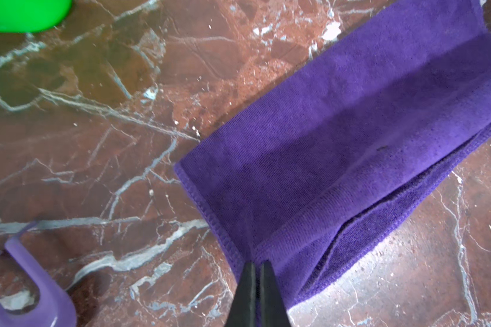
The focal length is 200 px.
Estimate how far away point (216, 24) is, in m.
0.183
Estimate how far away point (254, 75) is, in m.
0.179
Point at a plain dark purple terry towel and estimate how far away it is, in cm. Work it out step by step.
Position in the image: (315, 172)
Opposite edges: (315, 59), (422, 200)
Apparent span = √((422 - 315)² + (200 - 59)²) = 177 px
True span ≈ 14.3 cm
Depth = focal length · true span / apparent span = 200 · 14.3 / 177 = 16.2 cm
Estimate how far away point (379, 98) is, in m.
0.172
